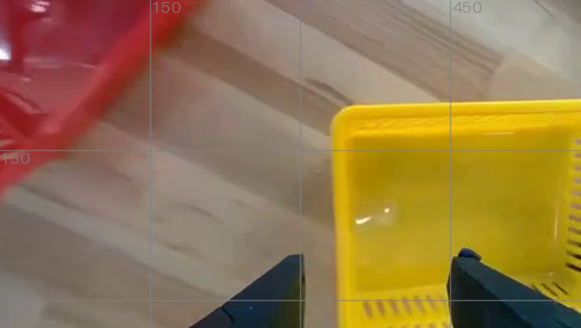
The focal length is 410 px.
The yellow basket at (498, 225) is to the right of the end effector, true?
yep
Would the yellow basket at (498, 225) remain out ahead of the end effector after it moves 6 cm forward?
yep
